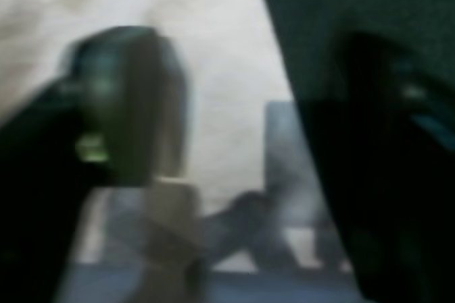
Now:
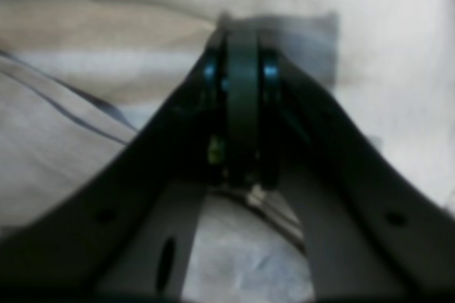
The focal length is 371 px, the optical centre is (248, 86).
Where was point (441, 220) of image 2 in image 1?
on the gripper
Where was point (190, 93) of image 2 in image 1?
on the gripper
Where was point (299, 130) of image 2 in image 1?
on the gripper
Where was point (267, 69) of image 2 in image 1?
on the gripper
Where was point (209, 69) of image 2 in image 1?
on the gripper
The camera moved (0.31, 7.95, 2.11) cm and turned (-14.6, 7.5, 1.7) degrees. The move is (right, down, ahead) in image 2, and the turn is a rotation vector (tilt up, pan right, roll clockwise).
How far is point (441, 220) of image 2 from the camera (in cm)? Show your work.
In image 1: it moves with the camera, so can't triangulate
Estimated depth ≈ 5.8 cm
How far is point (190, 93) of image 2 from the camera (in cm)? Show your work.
In image 1: it moves with the camera, so can't triangulate
Estimated depth ≈ 9.0 cm
